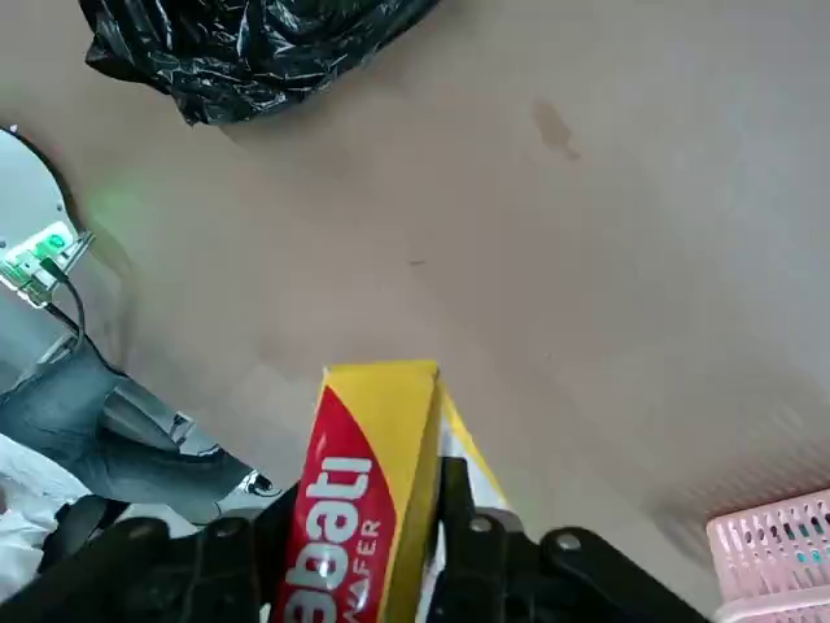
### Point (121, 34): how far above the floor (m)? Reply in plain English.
It's 0.066 m up.

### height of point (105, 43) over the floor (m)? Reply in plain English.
It's 0.063 m up.

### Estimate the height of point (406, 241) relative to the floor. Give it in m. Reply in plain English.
Its height is 0.000 m.

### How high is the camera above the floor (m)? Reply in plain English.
The camera is at 0.501 m.

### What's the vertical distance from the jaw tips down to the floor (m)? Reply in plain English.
The drop is 0.408 m.

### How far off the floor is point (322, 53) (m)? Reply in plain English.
It's 0.025 m up.

